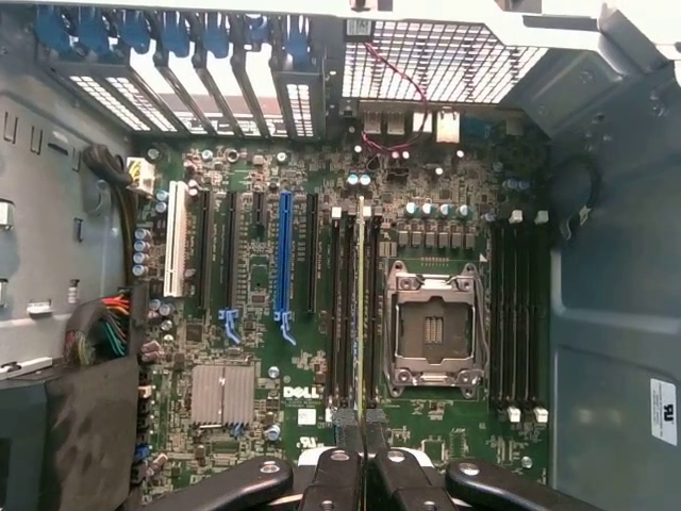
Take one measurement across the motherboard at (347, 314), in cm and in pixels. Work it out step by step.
Physical size ≈ 30.5 cm
Opposite edges: (149, 320), (546, 310)
Size in pixels = √((546 − 149)² + (320 − 310)²) = 397 px
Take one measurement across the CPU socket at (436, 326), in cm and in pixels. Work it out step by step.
Physical size ≈ 8.4 cm
Opposite edges: (435, 385), (437, 274)
Size in pixels = √((437 − 435)² + (385 − 274)²) = 111 px
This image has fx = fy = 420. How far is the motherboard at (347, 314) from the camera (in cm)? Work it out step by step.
Distance = focal length × physical size / size in pixels = 420 × 30.5 / 397 = 32.3 cm
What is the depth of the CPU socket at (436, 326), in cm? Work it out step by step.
Distance = focal length × physical size / size in pixels = 420 × 8.4 / 111 = 31.8 cm
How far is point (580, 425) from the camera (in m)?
0.28
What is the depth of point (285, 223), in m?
0.32
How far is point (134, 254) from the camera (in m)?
0.32
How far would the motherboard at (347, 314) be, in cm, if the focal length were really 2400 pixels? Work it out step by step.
Distance = focal length × physical size / size in pixels = 2400 × 30.5 / 397 = 184.4 cm
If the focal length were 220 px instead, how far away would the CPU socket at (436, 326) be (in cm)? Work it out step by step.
Distance = focal length × physical size / size in pixels = 220 × 8.4 / 111 = 16.6 cm
